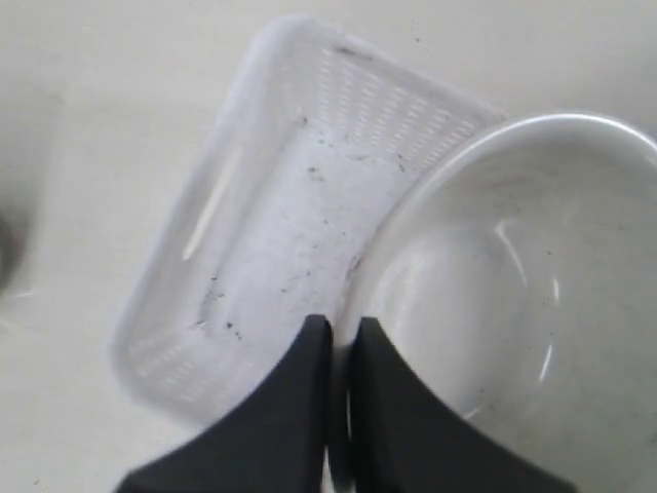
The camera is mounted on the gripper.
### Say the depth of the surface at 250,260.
~26.8 cm

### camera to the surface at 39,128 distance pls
~26.7 cm

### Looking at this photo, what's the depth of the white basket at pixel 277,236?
~26.8 cm

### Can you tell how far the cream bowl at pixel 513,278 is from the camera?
~17.2 cm

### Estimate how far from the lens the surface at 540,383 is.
~17.3 cm

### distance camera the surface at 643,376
~16.0 cm

